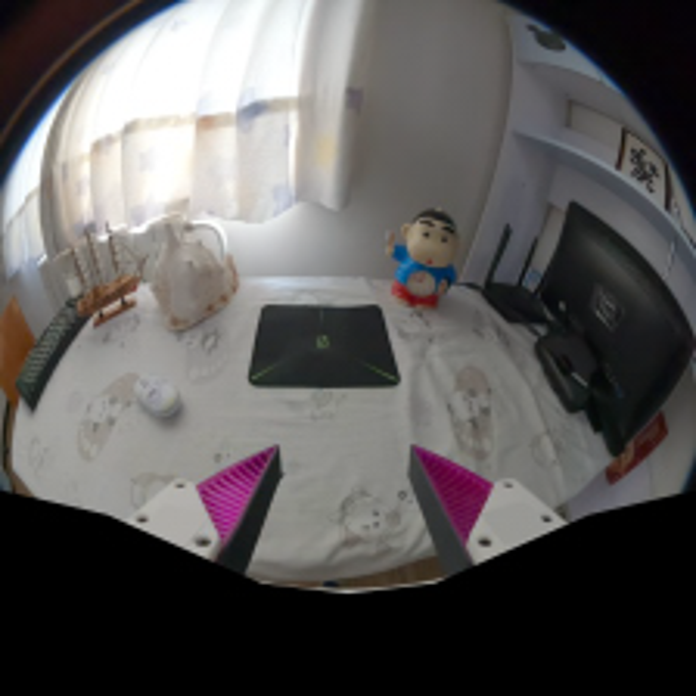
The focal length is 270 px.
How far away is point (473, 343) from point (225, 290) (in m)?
0.55

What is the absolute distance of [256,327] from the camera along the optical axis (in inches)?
19.53

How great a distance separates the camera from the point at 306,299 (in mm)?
575

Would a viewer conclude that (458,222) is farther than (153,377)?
Yes

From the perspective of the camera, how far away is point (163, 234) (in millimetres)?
607

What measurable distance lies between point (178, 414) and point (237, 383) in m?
0.11

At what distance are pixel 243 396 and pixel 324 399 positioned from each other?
0.411 feet

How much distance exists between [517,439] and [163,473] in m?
0.57

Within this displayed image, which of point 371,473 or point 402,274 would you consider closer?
point 371,473

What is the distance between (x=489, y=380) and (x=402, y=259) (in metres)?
0.32

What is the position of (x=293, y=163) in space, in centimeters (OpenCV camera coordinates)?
(-14.6, -49.1, 59.4)

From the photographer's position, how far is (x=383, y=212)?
29.96 inches

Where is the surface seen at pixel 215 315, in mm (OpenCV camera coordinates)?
(-268, -64, 502)

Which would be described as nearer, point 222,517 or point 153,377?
point 222,517

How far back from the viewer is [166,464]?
285mm

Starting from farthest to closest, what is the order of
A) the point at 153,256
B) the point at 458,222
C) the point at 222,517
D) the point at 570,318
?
the point at 458,222, the point at 153,256, the point at 570,318, the point at 222,517

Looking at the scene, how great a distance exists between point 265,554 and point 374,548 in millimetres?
132

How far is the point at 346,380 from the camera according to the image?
44.1 cm

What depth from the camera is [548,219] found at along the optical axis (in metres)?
0.72

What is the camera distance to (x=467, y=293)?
2.322 feet

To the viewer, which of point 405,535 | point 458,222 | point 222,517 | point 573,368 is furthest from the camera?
point 458,222

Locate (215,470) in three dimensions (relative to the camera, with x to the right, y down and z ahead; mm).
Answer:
(-175, 164, 302)

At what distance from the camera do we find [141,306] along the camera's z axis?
0.49 metres
